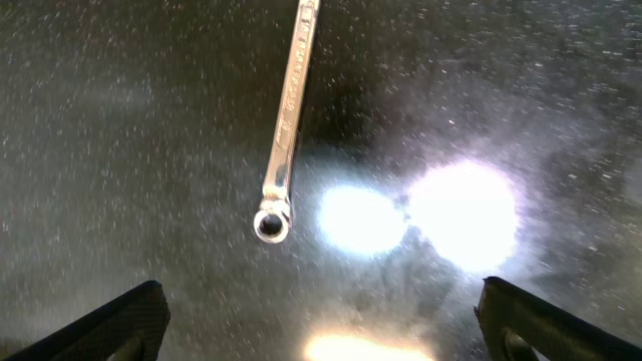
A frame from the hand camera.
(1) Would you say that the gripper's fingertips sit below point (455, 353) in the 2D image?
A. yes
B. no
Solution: B.
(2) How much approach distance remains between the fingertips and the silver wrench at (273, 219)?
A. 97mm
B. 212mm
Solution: A.
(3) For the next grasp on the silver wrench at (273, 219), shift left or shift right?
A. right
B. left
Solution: B.
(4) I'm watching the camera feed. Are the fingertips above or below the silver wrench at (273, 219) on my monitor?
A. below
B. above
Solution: A.
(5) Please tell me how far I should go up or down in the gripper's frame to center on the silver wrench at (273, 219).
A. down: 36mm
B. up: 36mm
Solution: A.
